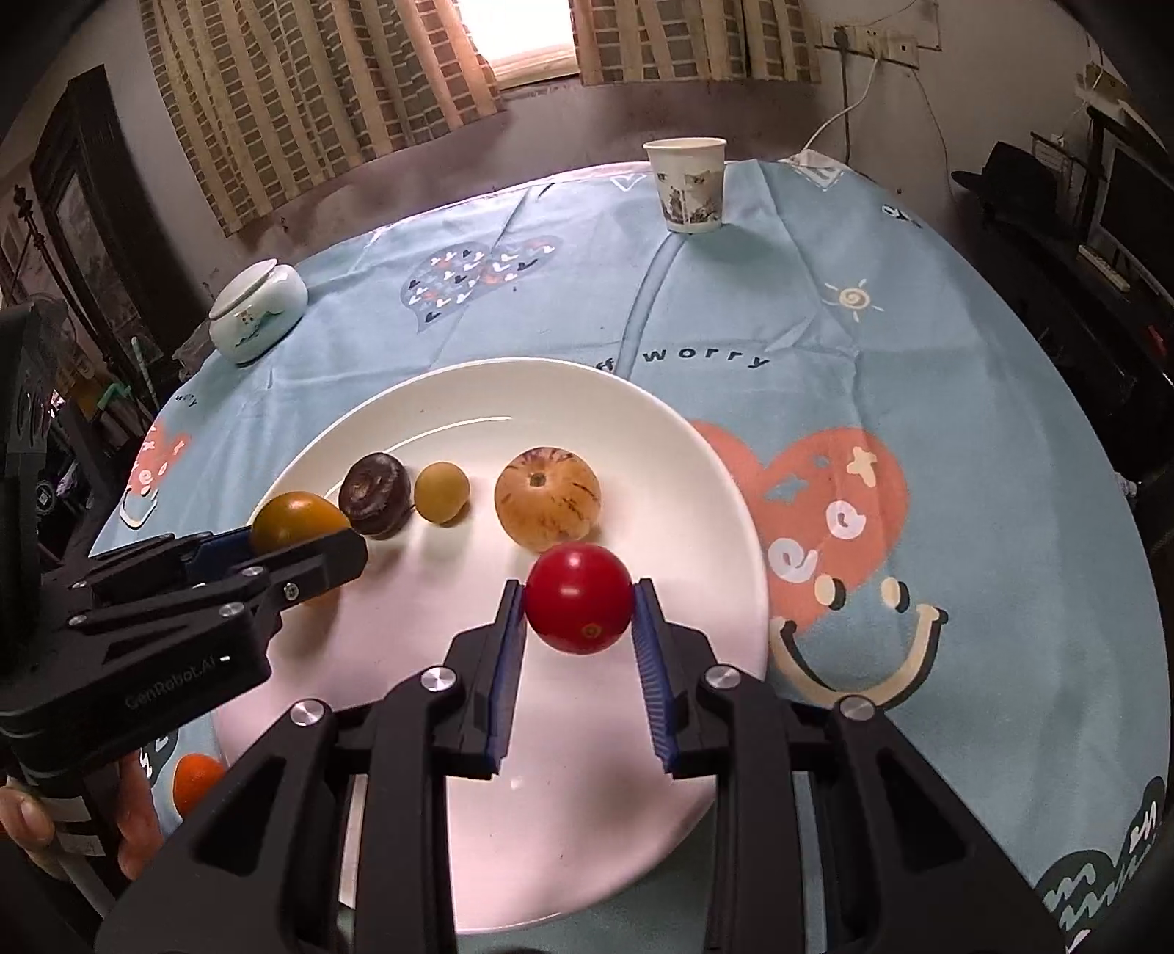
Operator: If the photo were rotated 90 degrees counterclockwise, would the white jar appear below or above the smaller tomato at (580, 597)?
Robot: below
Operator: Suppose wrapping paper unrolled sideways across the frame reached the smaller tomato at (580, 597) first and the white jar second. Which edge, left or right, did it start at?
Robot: right
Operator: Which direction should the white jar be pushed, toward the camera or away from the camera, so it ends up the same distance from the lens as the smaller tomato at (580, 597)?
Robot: toward the camera
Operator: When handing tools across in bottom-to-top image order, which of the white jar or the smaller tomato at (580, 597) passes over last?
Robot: the white jar
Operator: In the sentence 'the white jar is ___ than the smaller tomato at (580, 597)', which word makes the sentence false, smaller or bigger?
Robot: smaller
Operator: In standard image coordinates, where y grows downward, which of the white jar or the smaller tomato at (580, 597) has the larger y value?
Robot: the smaller tomato
